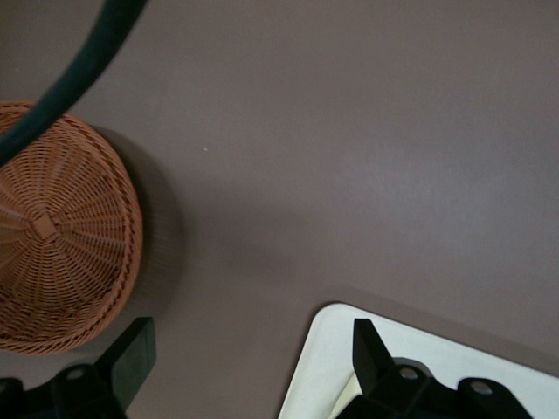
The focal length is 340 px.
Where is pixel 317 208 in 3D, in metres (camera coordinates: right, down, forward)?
(0.042, -0.007, 0.400)

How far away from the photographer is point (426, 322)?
1.300ft

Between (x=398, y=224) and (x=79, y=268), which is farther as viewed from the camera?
(x=79, y=268)

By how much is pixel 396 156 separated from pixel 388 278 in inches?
5.56

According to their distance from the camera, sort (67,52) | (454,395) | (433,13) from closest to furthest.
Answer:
(454,395), (433,13), (67,52)

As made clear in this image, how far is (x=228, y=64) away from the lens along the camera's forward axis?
39.9 centimetres

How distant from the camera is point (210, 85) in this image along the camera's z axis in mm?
403

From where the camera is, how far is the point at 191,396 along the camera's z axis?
43.8cm

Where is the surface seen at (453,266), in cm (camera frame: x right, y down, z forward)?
(19.8, 6.1, 38.8)

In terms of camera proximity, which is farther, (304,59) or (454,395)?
(304,59)

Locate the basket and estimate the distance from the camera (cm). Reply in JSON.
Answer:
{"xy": [62, 253], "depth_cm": 42.1}

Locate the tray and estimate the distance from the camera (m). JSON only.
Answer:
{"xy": [325, 366], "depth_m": 0.411}

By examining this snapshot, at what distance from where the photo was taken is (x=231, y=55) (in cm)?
39.8

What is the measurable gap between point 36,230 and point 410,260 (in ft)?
1.51

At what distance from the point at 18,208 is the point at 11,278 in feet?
0.31

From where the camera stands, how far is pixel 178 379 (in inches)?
17.25

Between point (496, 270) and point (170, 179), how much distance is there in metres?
0.40

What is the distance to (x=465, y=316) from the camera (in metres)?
0.39

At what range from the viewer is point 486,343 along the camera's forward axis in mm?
390
